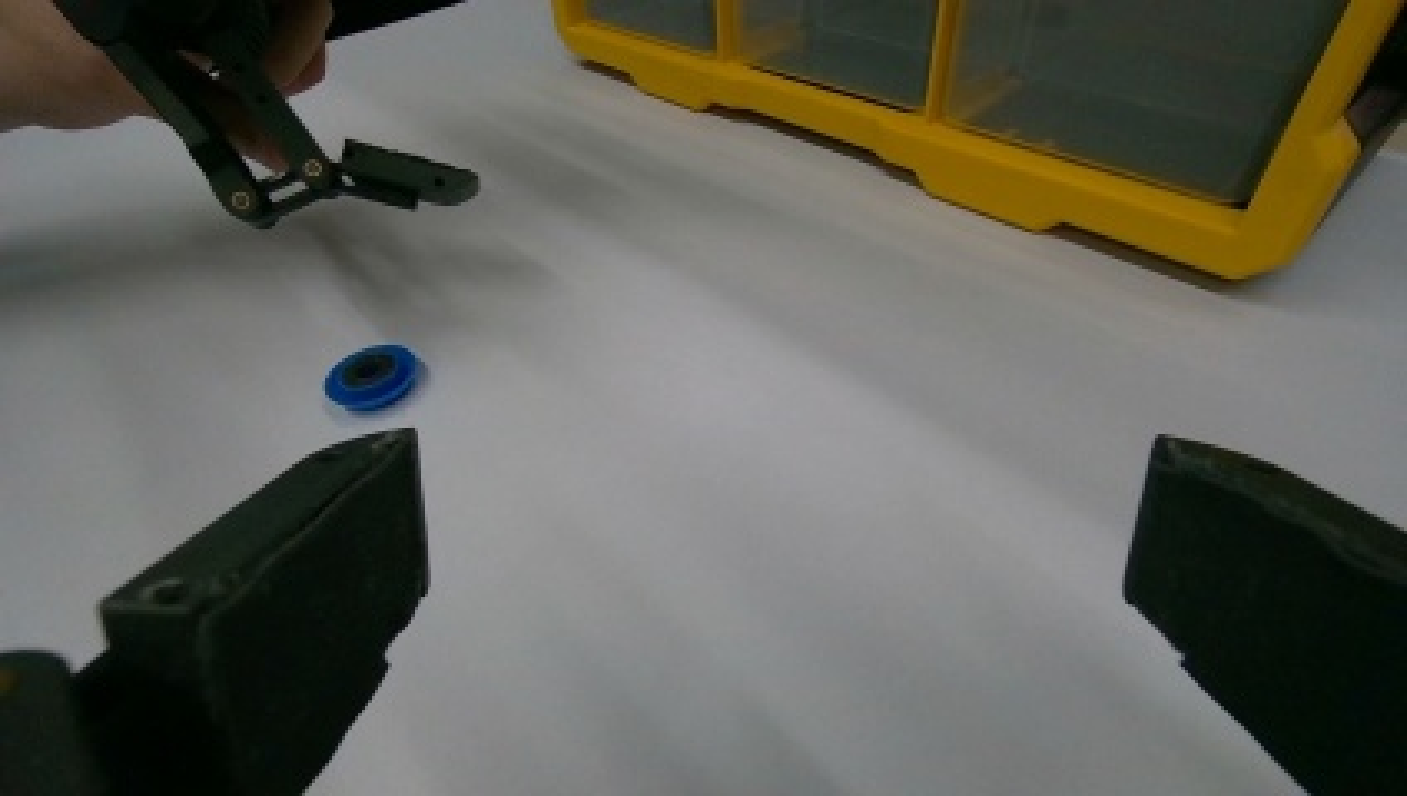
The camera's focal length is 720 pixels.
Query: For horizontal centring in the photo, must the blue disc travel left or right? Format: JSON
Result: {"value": "right"}
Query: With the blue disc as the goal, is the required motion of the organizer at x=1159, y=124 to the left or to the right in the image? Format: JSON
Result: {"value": "left"}
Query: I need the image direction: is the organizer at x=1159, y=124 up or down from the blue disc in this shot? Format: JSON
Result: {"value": "up"}
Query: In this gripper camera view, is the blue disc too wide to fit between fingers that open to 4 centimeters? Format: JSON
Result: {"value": false}
